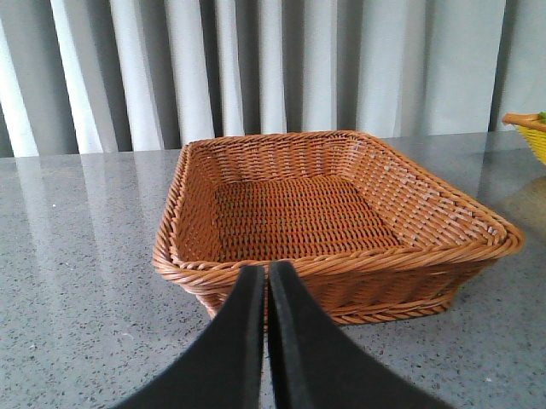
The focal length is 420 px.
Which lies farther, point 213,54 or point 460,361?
point 213,54

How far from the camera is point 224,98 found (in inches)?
29.67

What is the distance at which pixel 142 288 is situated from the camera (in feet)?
1.132

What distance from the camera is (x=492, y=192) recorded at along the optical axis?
52.7 cm

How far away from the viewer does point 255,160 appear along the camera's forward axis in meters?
0.549

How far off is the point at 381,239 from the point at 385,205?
0.185 feet

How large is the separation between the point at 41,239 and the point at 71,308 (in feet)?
0.483

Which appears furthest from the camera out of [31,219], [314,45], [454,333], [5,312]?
[314,45]

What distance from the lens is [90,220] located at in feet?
1.570

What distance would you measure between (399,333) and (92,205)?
0.396m

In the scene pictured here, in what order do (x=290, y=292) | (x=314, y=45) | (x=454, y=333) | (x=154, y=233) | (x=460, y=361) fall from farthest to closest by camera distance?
1. (x=314, y=45)
2. (x=154, y=233)
3. (x=454, y=333)
4. (x=460, y=361)
5. (x=290, y=292)

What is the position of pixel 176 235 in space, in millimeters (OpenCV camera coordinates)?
(-67, 35, 289)

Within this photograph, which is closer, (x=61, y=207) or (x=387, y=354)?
(x=387, y=354)

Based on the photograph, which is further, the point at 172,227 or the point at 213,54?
the point at 213,54

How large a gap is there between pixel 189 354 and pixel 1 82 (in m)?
0.776

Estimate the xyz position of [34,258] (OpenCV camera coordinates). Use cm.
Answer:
(-22.6, 6.9, 39.9)

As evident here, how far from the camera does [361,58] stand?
0.739m

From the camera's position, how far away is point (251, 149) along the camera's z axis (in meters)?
0.548

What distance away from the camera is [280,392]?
0.083 meters

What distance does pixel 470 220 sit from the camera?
1.039ft

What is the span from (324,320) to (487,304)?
0.926ft

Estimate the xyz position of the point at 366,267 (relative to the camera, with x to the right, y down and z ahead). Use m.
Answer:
(0.054, 0.047, 0.243)

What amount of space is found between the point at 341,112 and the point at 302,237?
0.444 m
